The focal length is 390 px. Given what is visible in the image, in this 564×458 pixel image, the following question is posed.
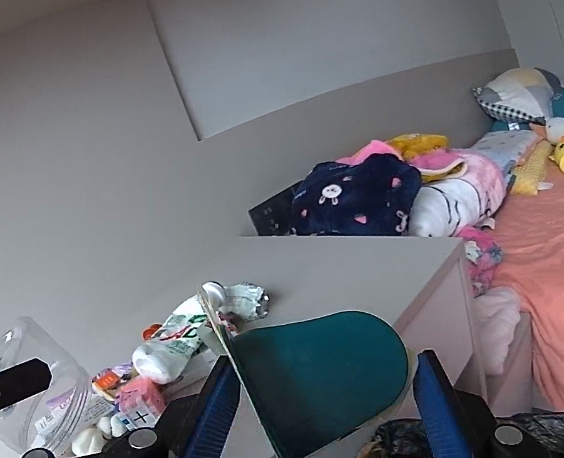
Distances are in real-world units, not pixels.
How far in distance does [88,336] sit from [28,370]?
19.69 inches

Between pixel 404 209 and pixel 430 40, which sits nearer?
pixel 404 209

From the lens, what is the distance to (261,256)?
2.131 feet

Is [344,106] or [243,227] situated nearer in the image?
[243,227]

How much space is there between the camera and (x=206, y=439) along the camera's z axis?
8.1 cm

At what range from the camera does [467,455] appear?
62 mm

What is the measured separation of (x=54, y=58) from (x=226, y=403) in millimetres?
715

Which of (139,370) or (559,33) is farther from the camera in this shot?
(559,33)

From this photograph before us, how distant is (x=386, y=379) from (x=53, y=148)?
66.2cm

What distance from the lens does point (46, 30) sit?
0.54m

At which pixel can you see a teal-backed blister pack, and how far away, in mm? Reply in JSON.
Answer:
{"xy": [327, 378], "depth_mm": 116}

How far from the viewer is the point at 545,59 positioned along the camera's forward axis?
2023 mm

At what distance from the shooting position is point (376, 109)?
111.1 centimetres

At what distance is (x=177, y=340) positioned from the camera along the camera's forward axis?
0.36 metres

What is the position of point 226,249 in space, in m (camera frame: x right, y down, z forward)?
(-0.112, 0.040, 0.768)

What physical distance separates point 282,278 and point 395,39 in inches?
43.03

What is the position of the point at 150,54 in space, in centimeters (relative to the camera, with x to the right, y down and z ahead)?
(-26.9, -35.1, 68.2)

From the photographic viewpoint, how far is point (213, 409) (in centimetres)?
9.0
